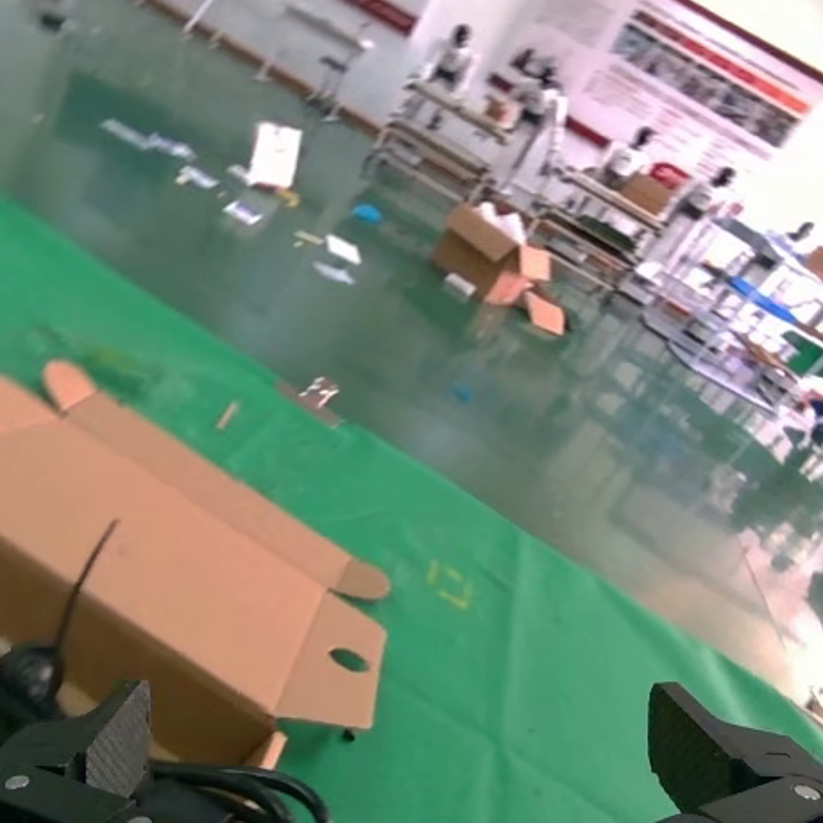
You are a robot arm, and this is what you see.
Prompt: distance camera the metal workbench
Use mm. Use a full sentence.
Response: The metal workbench sits 6626 mm from the camera.

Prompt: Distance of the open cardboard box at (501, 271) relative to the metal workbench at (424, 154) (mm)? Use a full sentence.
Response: The estimated distance from the open cardboard box at (501, 271) to the metal workbench at (424, 154) is 2961 mm.

